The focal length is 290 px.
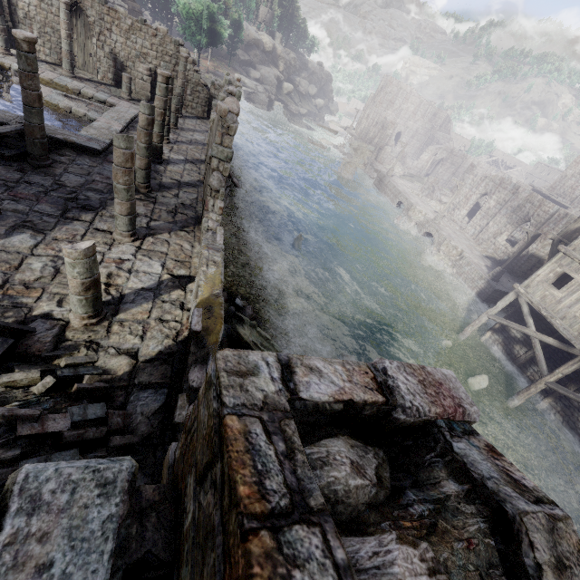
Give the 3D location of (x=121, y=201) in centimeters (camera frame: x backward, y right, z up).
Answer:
(-879, -509, 268)

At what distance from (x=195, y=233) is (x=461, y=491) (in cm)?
1160

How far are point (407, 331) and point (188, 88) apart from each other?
24916 mm

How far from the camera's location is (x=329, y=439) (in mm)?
1169

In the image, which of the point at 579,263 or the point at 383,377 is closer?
the point at 383,377

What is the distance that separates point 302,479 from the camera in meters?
0.88

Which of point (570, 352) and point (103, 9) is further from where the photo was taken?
point (103, 9)

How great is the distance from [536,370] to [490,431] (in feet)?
20.7

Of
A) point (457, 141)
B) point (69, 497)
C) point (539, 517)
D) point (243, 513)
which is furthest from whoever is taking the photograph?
point (457, 141)

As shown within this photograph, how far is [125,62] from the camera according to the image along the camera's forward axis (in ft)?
71.1

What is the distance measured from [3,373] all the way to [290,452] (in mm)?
7168

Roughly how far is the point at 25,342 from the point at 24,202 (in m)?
5.66

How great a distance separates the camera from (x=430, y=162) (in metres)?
52.5

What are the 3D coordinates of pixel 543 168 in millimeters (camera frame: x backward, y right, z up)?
(-68125, 59503, 28634)

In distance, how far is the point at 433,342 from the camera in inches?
717

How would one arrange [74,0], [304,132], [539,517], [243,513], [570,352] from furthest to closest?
[304,132] > [74,0] > [570,352] > [539,517] > [243,513]

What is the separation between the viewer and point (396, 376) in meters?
1.44

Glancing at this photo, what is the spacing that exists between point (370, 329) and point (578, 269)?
1071 cm

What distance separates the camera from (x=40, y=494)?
1.21 metres

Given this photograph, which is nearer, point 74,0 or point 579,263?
point 579,263

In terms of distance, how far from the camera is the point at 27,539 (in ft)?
3.64

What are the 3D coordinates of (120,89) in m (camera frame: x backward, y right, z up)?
(-22.33, -13.01, 15.46)

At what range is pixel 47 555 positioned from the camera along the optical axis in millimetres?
1099
